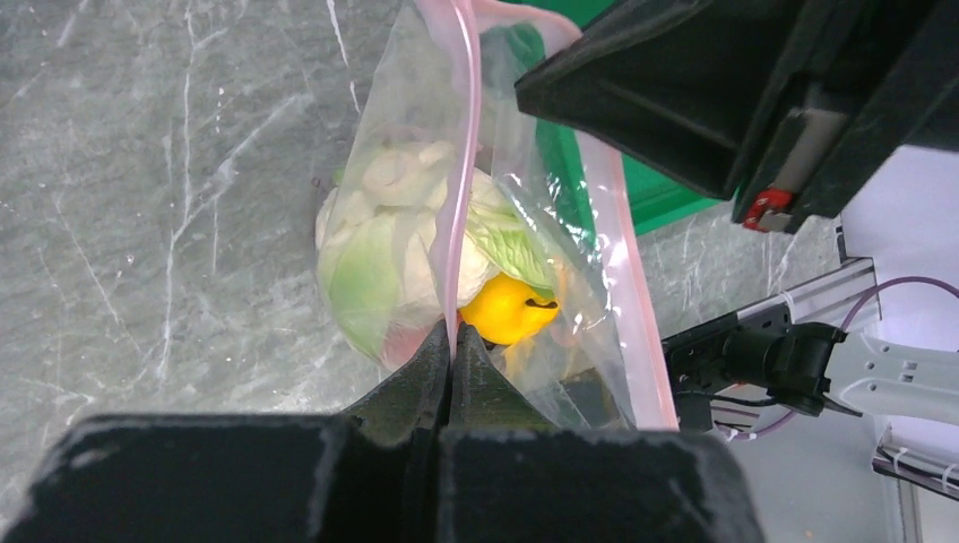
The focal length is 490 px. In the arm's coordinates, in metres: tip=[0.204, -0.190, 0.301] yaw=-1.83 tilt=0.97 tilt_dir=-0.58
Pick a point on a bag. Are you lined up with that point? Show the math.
Bag: at (513, 265)
Going straight down, the gripper lands at: (381, 310)
Error right in the picture ≈ 0.073 m
Error up in the picture ≈ 0.024 m
Picture right, in the arm's axes = (cos(yaw), sin(yaw)) = (cos(-1.83), sin(-1.83)) = (-0.256, -0.967)
Picture up, in the arm's axes = (-sin(yaw), cos(yaw)) = (0.967, -0.256)
Move = error right * picture right + error up * picture up = 0.073 * (-0.256, -0.967) + 0.024 * (0.967, -0.256) = (0.005, -0.077) m
Goal = tip + move = (0.204, -0.190) + (0.005, -0.077) = (0.209, -0.267) m
Distance to move = sqrt(0.005^2 + (-0.077)^2) = 0.077 m
Lined up (within 0.02 m)? 0.077 >= 0.02, so no
